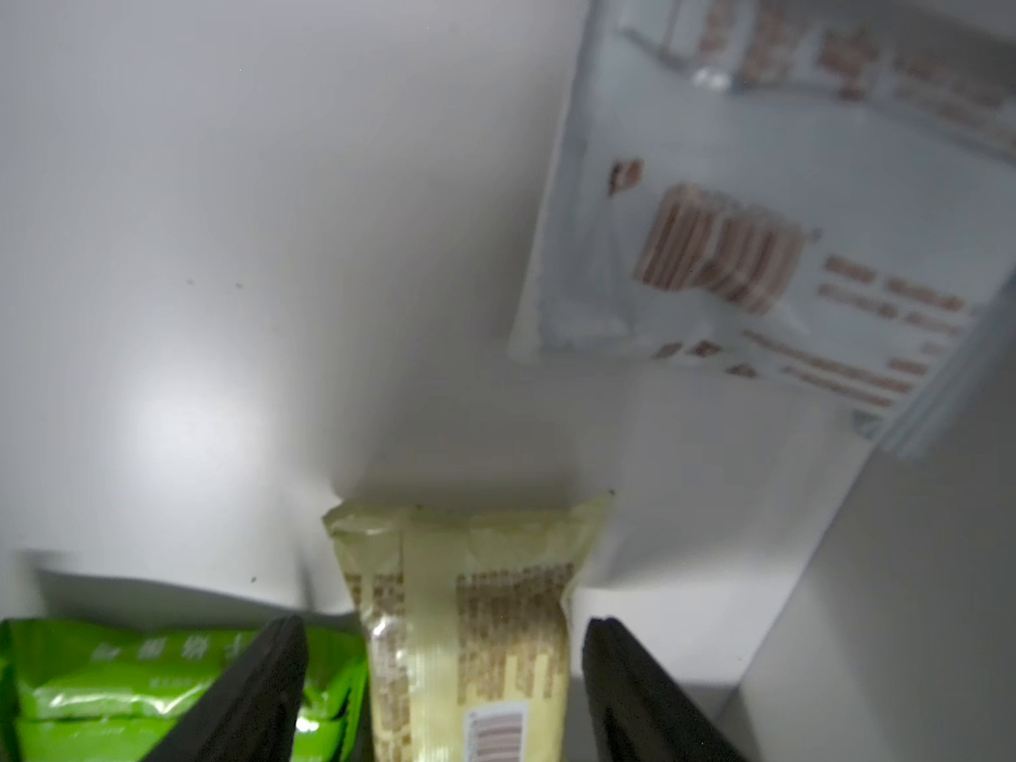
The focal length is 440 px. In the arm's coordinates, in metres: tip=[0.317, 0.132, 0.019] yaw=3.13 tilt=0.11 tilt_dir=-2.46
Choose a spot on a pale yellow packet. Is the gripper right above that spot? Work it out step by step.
Pale yellow packet: at (474, 547)
Spot straight below the gripper: (453, 640)
Error right in the picture ≈ 0.003 m
Error up in the picture ≈ 0.027 m
Picture right, in the arm's axes = (cos(yaw), sin(yaw)) = (cos(3.13), sin(3.13)) = (-1.000, 0.012)
Picture up, in the arm's axes = (-sin(yaw), cos(yaw)) = (-0.012, -1.000)
Move = error right × picture right + error up × picture up = 0.003 × (-1.000, 0.012) + 0.027 × (-0.012, -1.000) = (-0.003, -0.027) m
New position = tip + move = (0.317, 0.132) + (-0.003, -0.027) = (0.314, 0.105) m
Length of the move = √((-0.003)² + (-0.027)²) = 0.027 m
Lined up (within 0.02 m)? 0.027 ≥ 0.02, so no
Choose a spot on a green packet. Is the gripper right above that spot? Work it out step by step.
Green packet: at (111, 679)
Spot straight below the gripper: (453, 640)
Error right in the picture ≈ -0.069 m
Error up in the picture ≈ -0.002 m
Picture right, in the arm's axes = (cos(yaw), sin(yaw)) = (cos(3.13), sin(3.13)) = (-1.000, 0.012)
Picture up, in the arm's axes = (-sin(yaw), cos(yaw)) = (-0.012, -1.000)
Move = error right × picture right + error up × picture up = -0.069 × (-1.000, 0.012) + (-0.002) × (-0.012, -1.000) = (0.069, 0.001) m
New position = tip + move = (0.317, 0.132) + (0.069, 0.001) = (0.386, 0.133) m
Length of the move = √(0.069² + 0.001²) = 0.069 m
Lined up (within 0.02 m)? 0.069 ≥ 0.02, so no
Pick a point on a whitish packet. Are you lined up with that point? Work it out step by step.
Whitish packet: at (761, 241)
Spot straight below the gripper: (453, 640)
Error right in the picture ≈ 0.039 m
Error up in the picture ≈ 0.077 m
Picture right, in the arm's axes = (cos(yaw), sin(yaw)) = (cos(3.13), sin(3.13)) = (-1.000, 0.012)
Picture up, in the arm's axes = (-sin(yaw), cos(yaw)) = (-0.012, -1.000)
Move = error right × picture right + error up × picture up = 0.039 × (-1.000, 0.012) + 0.077 × (-0.012, -1.000) = (-0.040, -0.077) m
New position = tip + move = (0.317, 0.132) + (-0.040, -0.077) = (0.277, 0.055) m
Length of the move = √((-0.040)² + (-0.077)²) = 0.087 m
Lined up (within 0.02 m)? 0.087 ≥ 0.02, so no
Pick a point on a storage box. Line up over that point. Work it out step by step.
Storage box: at (178, 276)
Spot straight below the gripper: (453, 640)
Error right in the picture ≈ -0.045 m
Error up in the picture ≈ 0.070 m
Picture right, in the arm's axes = (cos(yaw), sin(yaw)) = (cos(3.13), sin(3.13)) = (-1.000, 0.012)
Picture up, in the arm's axes = (-sin(yaw), cos(yaw)) = (-0.012, -1.000)
Move = error right × picture right + error up × picture up = -0.045 × (-1.000, 0.012) + 0.070 × (-0.012, -1.000) = (0.044, -0.071) m
New position = tip + move = (0.317, 0.132) + (0.044, -0.071) = (0.361, 0.061) m
Length of the move = √(0.044² + (-0.071)²) = 0.084 m
Already lined up (within 0.02 m)? 0.084 ≥ 0.02, so no
